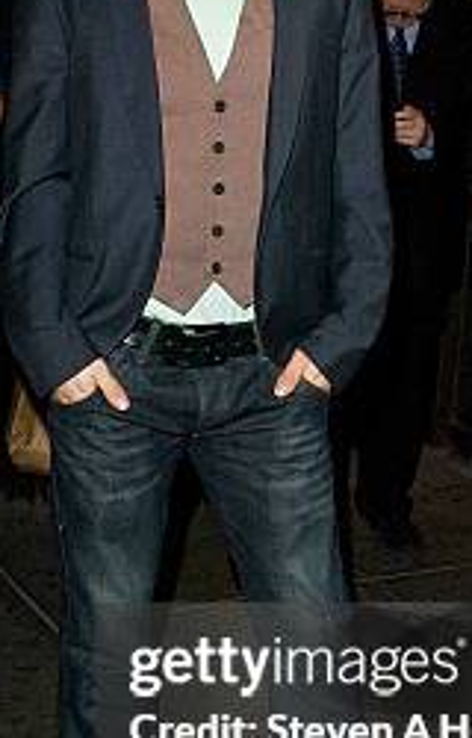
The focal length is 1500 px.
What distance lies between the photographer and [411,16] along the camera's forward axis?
5.20m

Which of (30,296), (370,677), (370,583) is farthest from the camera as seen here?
(370,583)

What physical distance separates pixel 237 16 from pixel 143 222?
1.35ft

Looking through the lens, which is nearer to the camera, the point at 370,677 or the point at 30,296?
the point at 30,296

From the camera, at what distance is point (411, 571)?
5112mm

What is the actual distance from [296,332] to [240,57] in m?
0.52

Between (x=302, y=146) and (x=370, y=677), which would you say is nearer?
(x=302, y=146)

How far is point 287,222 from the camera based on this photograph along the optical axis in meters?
2.73

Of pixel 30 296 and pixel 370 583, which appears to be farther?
pixel 370 583

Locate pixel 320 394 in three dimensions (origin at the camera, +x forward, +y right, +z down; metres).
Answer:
(2.88, 0.16, 0.05)

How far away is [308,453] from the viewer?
2.91 metres

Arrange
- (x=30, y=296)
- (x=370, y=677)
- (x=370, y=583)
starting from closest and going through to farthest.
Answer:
(x=30, y=296)
(x=370, y=677)
(x=370, y=583)

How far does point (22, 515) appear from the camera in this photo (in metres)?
5.45

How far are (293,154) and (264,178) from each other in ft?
0.22

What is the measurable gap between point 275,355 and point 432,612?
83.4 inches

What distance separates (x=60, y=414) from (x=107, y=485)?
16 centimetres

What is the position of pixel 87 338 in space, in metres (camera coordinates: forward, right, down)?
(2.70, -0.27, -0.06)

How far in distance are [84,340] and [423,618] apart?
7.52 feet

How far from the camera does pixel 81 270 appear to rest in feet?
8.96

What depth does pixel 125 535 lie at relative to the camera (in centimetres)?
283

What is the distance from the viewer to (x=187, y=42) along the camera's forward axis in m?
2.66

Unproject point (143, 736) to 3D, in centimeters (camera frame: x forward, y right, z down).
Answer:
(299, -19, 73)

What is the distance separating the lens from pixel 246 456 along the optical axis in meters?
2.89
